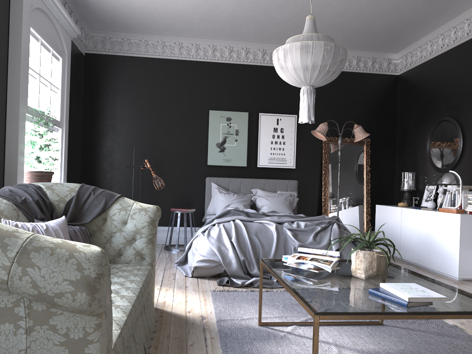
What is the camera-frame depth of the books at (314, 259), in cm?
296.5
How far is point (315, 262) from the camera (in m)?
3.028
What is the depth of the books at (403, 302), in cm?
227.9
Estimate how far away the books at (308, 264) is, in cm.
301.6
